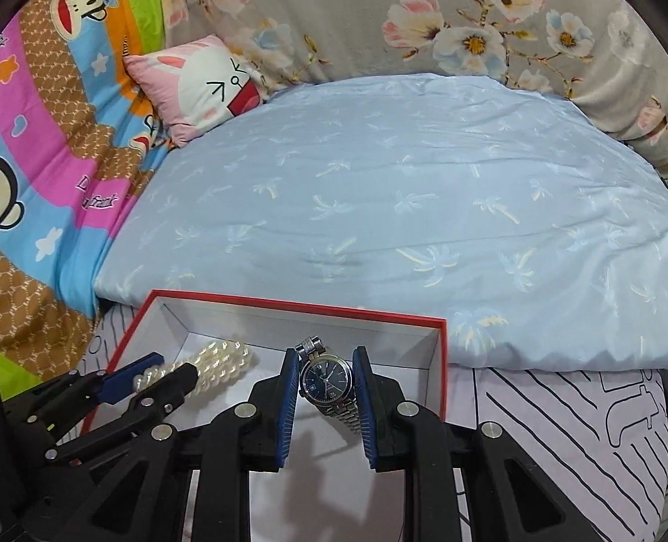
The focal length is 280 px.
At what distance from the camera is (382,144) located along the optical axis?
380 millimetres

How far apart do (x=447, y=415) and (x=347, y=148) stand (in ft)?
1.18

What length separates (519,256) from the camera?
19.8 centimetres

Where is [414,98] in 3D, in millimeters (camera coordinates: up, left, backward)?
(420, -196, -561)

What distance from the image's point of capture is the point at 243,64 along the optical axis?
2.237ft

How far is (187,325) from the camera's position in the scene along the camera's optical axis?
0.760 feet

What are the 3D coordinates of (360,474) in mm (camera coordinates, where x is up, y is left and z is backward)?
(-128, -18, -141)

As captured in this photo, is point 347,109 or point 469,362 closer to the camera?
point 469,362

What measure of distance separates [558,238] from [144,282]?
432mm

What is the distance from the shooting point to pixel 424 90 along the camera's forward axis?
59.4 centimetres

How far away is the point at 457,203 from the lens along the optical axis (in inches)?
10.25

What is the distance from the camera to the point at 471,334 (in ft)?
0.53

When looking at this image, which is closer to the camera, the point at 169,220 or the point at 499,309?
the point at 499,309

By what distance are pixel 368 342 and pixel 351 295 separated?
0.04 meters

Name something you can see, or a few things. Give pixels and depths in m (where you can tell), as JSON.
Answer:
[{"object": "light blue quilt", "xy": [392, 203], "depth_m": 0.272}, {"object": "dark blue dial", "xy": [327, 378], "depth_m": 0.109}, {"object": "red-rimmed white box", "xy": [440, 346], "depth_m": 0.139}, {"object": "striped white sheet", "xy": [571, 422]}, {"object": "pink rabbit cushion", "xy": [199, 86], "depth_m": 0.562}, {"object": "blurred pearl bracelet", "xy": [221, 357]}]

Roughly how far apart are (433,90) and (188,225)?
0.67 meters

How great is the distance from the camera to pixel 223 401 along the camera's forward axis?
19.0 cm

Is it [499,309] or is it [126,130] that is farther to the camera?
[126,130]
